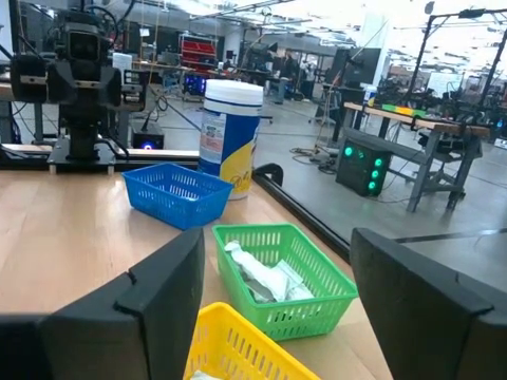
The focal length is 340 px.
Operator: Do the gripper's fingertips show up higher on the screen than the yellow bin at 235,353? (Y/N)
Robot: Y
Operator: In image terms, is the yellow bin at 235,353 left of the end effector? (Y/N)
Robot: Y
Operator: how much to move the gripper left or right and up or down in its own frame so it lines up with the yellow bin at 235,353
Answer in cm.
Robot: 1.6 centimeters to the left; 16.0 centimeters down
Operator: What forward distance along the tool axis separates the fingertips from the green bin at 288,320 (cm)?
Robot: Approx. 17.4 centimeters
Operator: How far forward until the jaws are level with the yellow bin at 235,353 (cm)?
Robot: Approx. 11.3 centimeters
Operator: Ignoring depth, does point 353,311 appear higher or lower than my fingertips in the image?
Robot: Lower
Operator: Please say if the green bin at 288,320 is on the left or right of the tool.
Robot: Right
